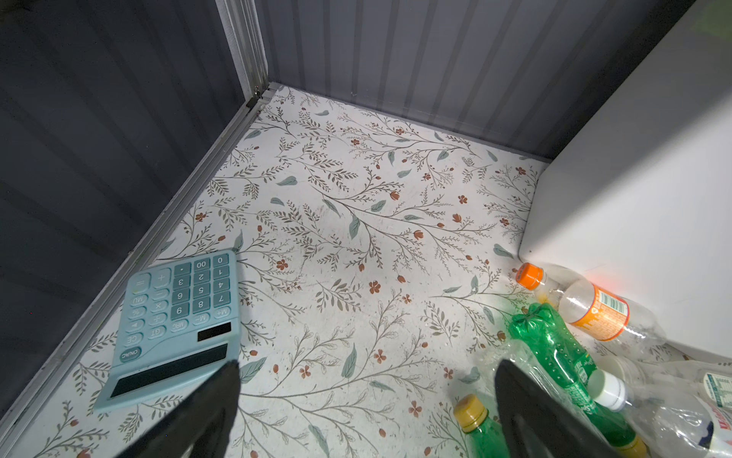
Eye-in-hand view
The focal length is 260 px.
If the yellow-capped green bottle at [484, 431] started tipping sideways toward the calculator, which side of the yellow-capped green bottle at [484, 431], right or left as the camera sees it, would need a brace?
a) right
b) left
b
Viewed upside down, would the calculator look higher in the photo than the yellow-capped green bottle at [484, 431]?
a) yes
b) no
b
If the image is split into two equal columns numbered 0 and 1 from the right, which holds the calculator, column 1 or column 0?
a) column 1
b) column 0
a
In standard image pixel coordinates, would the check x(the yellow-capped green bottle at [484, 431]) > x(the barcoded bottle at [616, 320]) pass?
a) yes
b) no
b
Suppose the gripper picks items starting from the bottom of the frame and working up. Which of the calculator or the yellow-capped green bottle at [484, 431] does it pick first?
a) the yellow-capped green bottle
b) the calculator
a
